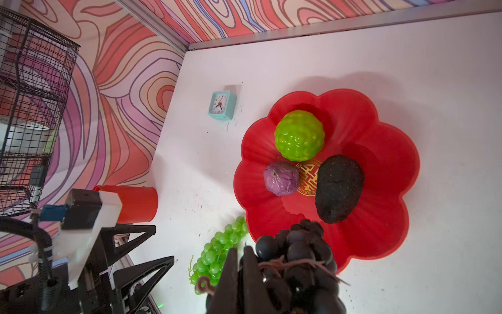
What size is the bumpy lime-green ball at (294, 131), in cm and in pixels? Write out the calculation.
Real size ≈ 7.4 cm
Edges: (282, 119), (316, 154)
Apparent size = sqrt((316 - 282)^2 + (154 - 119)^2) = 49 px
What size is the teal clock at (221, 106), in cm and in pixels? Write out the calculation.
Real size ≈ 6.9 cm
Edges: (219, 119), (225, 90)
Apparent size = sqrt((225 - 219)^2 + (119 - 90)^2) = 30 px
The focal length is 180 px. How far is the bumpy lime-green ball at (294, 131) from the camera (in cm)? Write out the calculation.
Depth = focal length * real size / apparent size = 180 * 7.4 / 49 = 27.2 cm
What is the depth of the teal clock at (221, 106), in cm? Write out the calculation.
Depth = focal length * real size / apparent size = 180 * 6.9 / 30 = 41.4 cm
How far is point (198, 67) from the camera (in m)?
0.574
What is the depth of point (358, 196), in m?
0.234
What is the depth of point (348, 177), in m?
0.230
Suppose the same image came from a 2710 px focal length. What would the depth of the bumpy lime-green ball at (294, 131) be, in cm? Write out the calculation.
Depth = focal length * real size / apparent size = 2710 * 7.4 / 49 = 409.3 cm
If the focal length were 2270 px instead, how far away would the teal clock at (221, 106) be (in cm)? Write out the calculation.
Depth = focal length * real size / apparent size = 2270 * 6.9 / 30 = 522.1 cm
